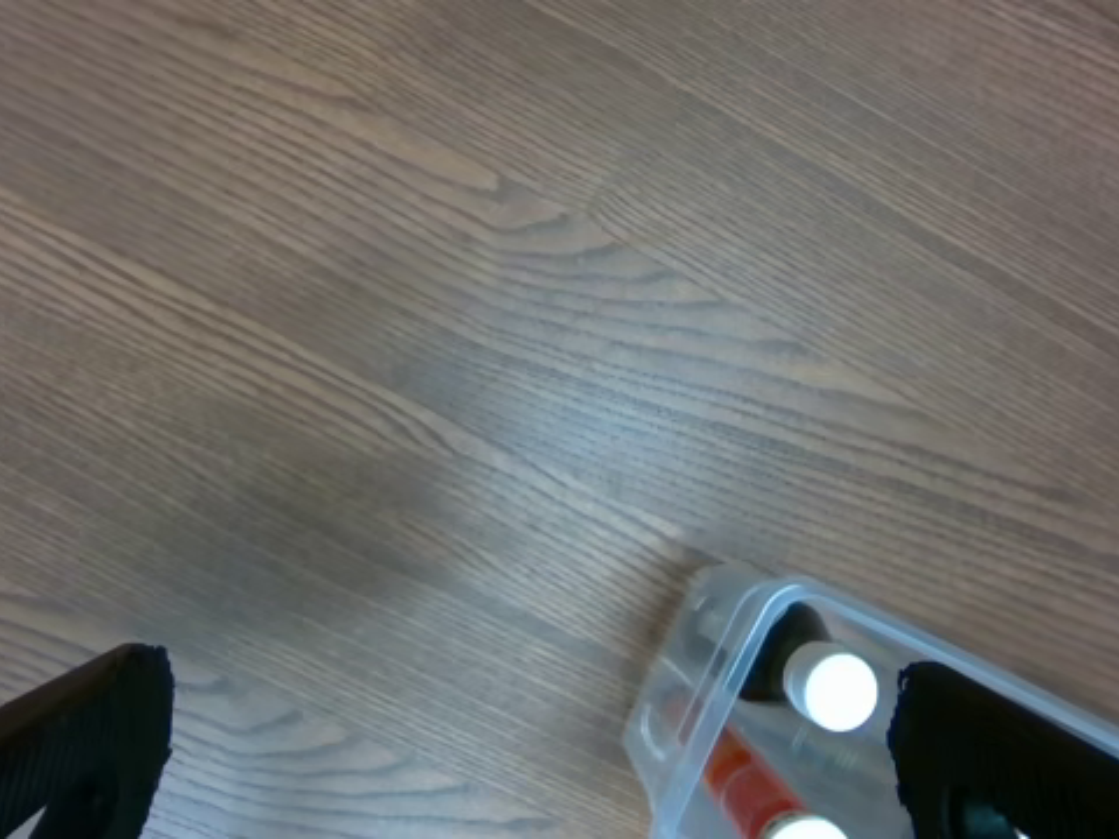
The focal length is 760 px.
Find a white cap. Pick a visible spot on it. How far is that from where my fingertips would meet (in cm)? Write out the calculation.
Where the fingertips would meet: pixel (522, 689), depth ≈ 9.5 cm
White cap: pixel (831, 679), depth ≈ 28.5 cm
Ahead = object depth - fingertip depth = 28.5 - 9.5 = 19.0 cm
Right of the fingertips ≈ 11.5 cm
Down from the fingertips ≈ 6.4 cm
Distance = √(ahead² + right² + down²) = √(19.0² + 11.5² + 6.4²) = 23.1 cm
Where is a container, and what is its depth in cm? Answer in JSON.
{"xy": [819, 770], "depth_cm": 40.8}
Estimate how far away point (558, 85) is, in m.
0.387
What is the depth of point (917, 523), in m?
0.415
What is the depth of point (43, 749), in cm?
7.1
